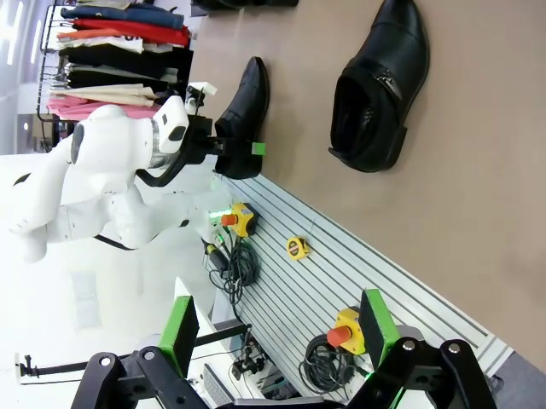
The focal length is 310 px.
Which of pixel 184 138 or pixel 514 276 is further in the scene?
pixel 184 138

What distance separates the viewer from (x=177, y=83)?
179.7 centimetres

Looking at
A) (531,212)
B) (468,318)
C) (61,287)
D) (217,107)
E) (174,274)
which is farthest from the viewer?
(174,274)

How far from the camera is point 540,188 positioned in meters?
0.255

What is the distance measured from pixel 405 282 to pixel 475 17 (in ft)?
1.573

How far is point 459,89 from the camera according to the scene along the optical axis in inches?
12.76

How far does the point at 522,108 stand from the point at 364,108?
7.97 inches

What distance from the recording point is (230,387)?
94.2 cm

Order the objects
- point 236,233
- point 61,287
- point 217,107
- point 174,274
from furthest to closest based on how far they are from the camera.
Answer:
point 174,274 → point 61,287 → point 236,233 → point 217,107

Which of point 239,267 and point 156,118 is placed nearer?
point 156,118

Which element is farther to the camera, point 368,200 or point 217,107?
point 217,107

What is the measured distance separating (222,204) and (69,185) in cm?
127.2

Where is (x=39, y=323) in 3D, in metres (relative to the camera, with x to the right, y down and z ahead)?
(-1.605, 0.782, 1.581)

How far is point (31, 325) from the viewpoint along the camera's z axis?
5.039 feet

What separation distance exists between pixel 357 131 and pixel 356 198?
13.5 centimetres

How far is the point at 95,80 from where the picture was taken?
148.1 cm

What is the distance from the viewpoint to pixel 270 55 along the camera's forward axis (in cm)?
62.3

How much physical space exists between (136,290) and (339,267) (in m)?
1.814

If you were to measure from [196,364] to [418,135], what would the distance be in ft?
3.714

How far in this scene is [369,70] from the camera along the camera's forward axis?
34.2 centimetres

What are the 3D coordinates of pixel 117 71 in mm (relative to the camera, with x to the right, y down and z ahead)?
(-906, -802, 1509)

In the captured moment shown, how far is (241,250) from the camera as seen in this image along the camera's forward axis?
99.4 centimetres

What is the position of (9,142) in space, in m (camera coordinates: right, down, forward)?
(-5.274, -1.336, 4.441)
